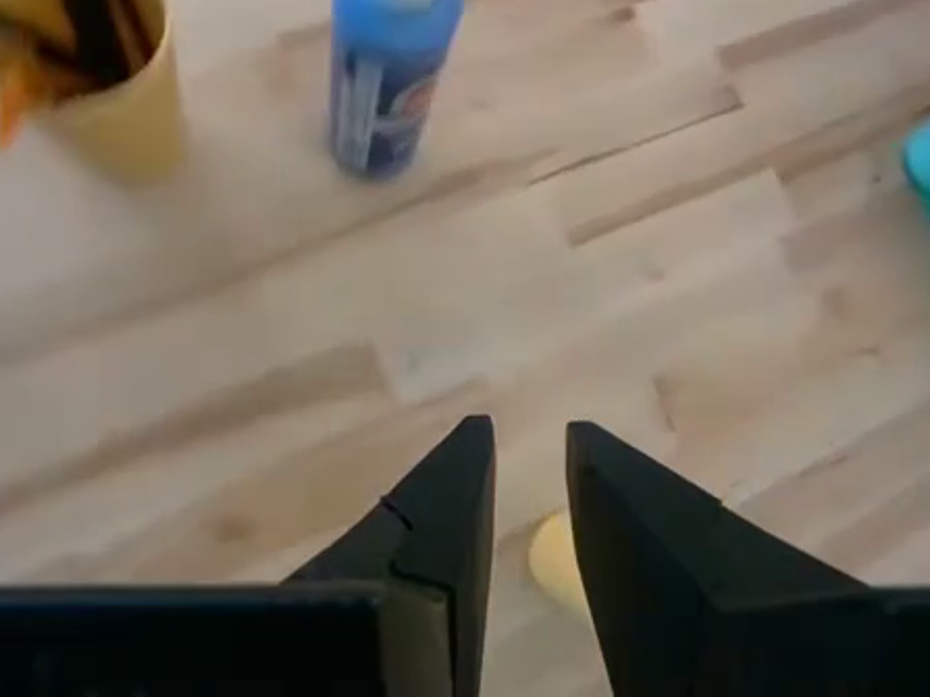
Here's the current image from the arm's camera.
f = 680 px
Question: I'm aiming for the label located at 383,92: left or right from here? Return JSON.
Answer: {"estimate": "left"}

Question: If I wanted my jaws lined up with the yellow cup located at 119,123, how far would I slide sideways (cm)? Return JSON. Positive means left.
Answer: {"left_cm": 15.3}

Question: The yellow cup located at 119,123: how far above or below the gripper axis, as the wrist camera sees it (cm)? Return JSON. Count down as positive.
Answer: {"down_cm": -4.1}

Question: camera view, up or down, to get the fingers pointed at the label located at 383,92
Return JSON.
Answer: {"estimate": "up"}

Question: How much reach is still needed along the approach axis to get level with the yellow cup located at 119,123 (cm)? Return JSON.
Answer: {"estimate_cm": 18.7}

